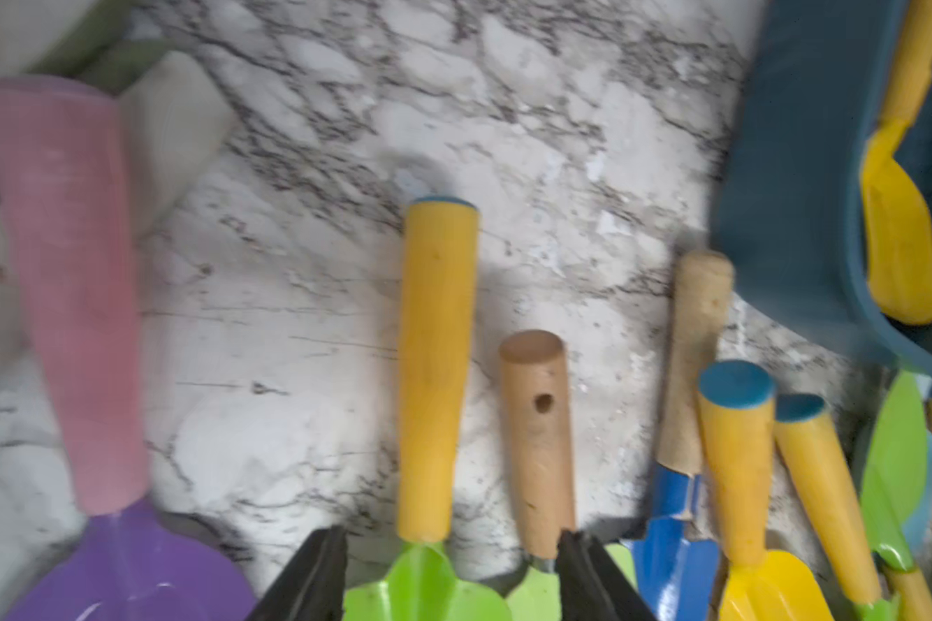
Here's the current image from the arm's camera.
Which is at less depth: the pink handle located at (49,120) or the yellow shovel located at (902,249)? pink handle
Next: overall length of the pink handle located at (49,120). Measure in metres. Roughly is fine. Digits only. 0.10
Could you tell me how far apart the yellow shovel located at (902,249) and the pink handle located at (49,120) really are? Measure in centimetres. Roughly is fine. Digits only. 37
